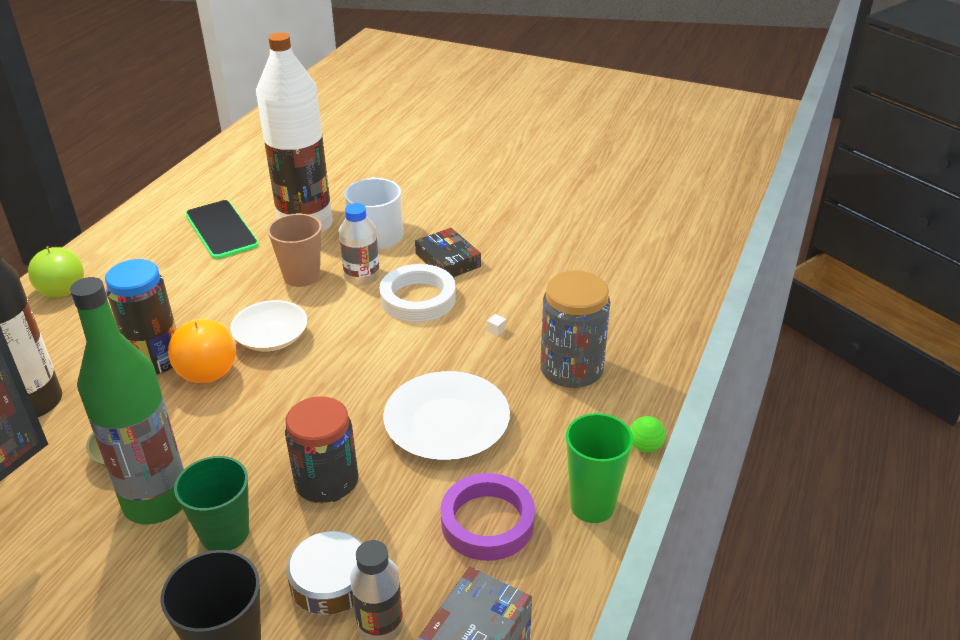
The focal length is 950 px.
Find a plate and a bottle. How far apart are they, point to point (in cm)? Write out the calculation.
Plate: pixel (446, 415), depth: about 118.6 cm
Bottle: pixel (126, 412), depth: about 95.7 cm
Gap across the image: about 31.5 cm
Depth gap = 118.6 - 95.7 = 22.9 cm
Straight-line distance = sqrt(gap across the image^2 + depth gap^2) = sqrt(31.5^2 + 22.9^2) = 38.9 cm
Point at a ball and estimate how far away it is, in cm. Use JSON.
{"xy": [648, 434], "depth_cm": 111.3}
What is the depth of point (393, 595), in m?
0.905
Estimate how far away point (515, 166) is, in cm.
168.3
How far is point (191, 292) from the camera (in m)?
1.397
